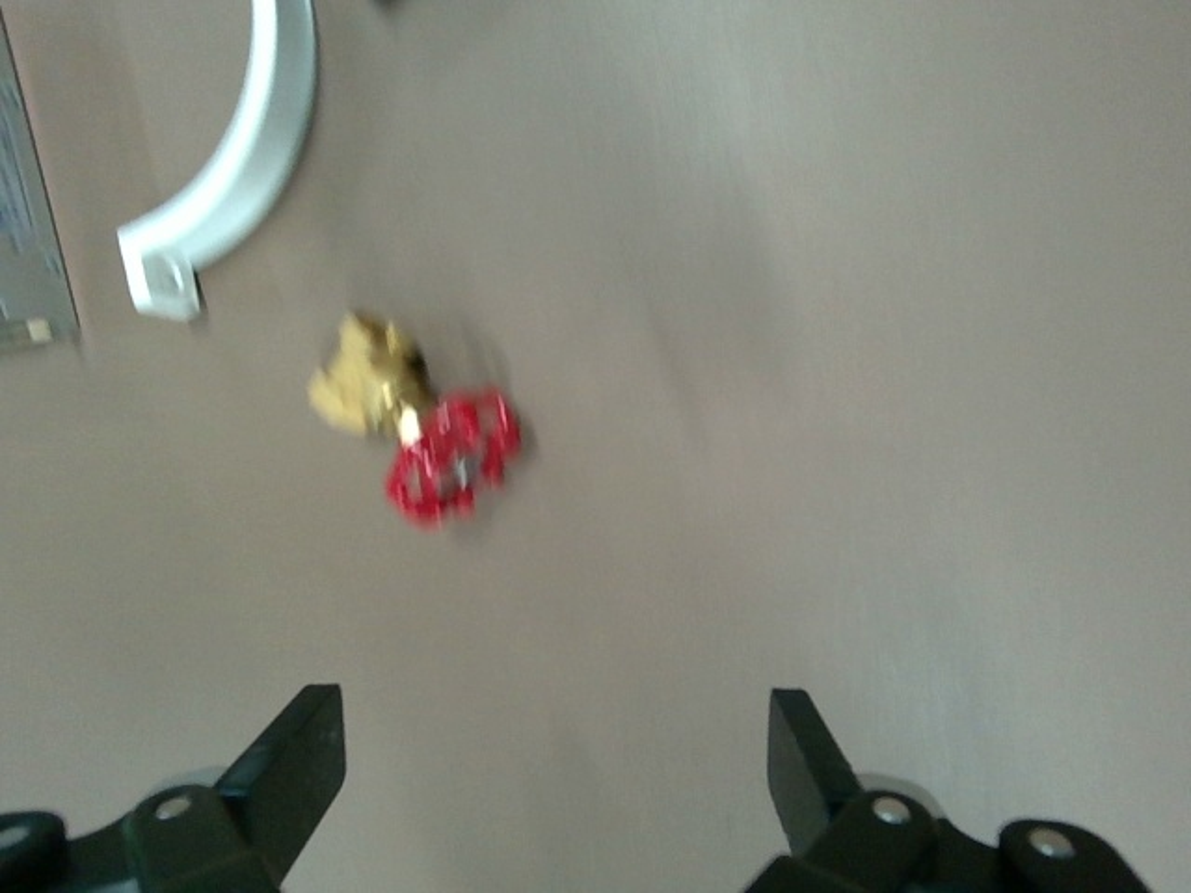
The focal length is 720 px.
Locate the red-handled valve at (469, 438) first; is the white curved clamp on its left or right side in the image? left
Is the red-handled valve too wide for gripper fingers that max out at 9 cm? (yes/no) no
Which way does the red-handled valve have to go in the picture to reach the white curved clamp? Up or down? up
